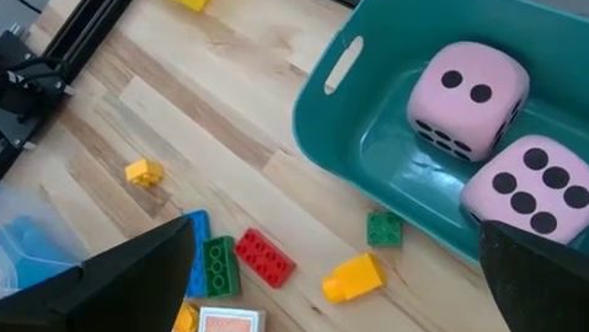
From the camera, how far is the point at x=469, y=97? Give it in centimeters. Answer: 32.8
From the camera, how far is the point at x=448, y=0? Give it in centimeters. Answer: 33.9
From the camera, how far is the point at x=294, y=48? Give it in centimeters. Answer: 50.2
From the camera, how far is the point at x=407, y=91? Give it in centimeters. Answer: 42.9
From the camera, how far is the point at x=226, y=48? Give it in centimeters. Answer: 54.3
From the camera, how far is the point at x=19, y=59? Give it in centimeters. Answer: 67.4
